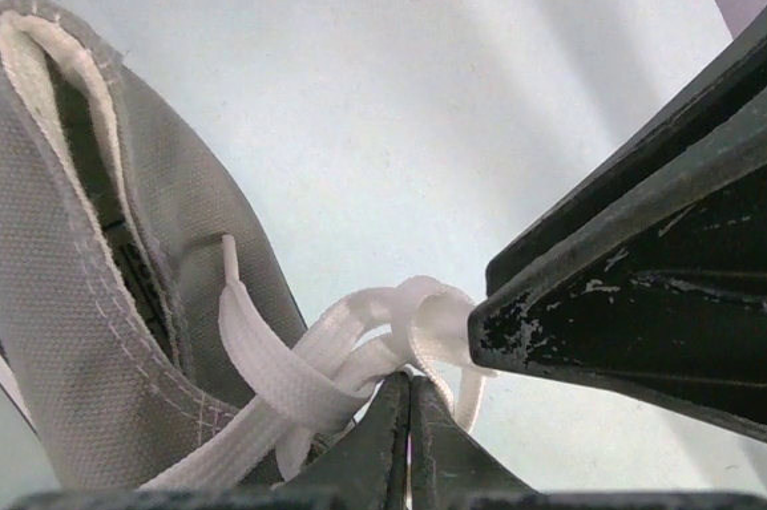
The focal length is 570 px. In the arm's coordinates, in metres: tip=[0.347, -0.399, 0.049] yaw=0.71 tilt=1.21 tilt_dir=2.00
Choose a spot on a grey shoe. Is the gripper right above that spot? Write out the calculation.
Grey shoe: pixel (84, 206)
Going straight down, the gripper lands at: (409, 385)
Error right in the image ≈ -0.080 m
Error up in the image ≈ 0.020 m
Image right, in the arm's axes = (cos(yaw), sin(yaw)) = (cos(0.71), sin(0.71)) = (0.758, 0.652)
Image up, in the arm's axes = (-sin(yaw), cos(yaw)) = (-0.652, 0.758)
Move = error right × image right + error up × image up = -0.080 × (0.758, 0.652) + 0.020 × (-0.652, 0.758) = (-0.074, -0.037) m
New position = tip + move = (0.347, -0.399) + (-0.074, -0.037) = (0.273, -0.436) m
Length of the move = √((-0.074)² + (-0.037)²) = 0.083 m
Lined up (within 0.02 m)? 0.083 ≥ 0.02, so no
